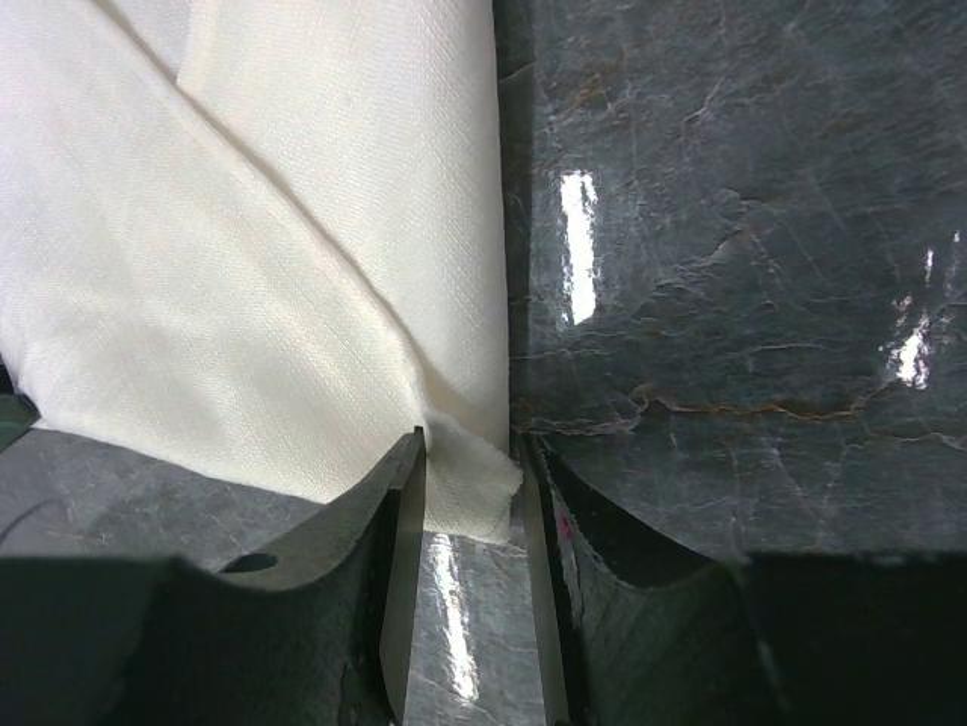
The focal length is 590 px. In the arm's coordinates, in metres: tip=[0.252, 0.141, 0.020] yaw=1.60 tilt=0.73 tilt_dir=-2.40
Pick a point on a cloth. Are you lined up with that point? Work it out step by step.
Cloth: at (253, 268)
Going straight down, the gripper lands at: (473, 447)
Error right in the image ~ -0.072 m
Error up in the image ~ 0.040 m
Image right, in the arm's axes = (cos(yaw), sin(yaw)) = (cos(1.60), sin(1.60)) = (-0.029, 1.000)
Image up, in the arm's axes = (-sin(yaw), cos(yaw)) = (-1.000, -0.029)
Move = error right * image right + error up * image up = -0.072 * (-0.029, 1.000) + 0.040 * (-1.000, -0.029) = (-0.038, -0.073) m
New position = tip + move = (0.252, 0.141) + (-0.038, -0.073) = (0.214, 0.068) m
Length of the move = sqrt((-0.038)**2 + (-0.073)**2) = 0.082 m
Lined up (within 0.02 m)? 0.082 >= 0.02, so no
